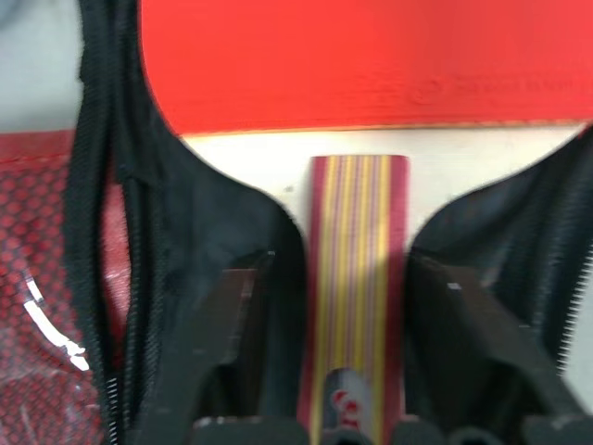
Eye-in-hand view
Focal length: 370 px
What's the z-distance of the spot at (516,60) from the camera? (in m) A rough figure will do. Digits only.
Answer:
0.09
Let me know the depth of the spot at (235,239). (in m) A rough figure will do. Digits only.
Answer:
0.12
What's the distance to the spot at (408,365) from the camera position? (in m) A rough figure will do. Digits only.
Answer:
0.09
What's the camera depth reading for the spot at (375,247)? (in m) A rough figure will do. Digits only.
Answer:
0.09
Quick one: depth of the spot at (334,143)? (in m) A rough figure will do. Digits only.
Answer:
0.09
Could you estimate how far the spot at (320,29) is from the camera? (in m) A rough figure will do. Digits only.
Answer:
0.10
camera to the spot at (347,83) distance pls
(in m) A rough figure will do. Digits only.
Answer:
0.09
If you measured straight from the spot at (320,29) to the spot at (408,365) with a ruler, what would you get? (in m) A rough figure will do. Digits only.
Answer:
0.09
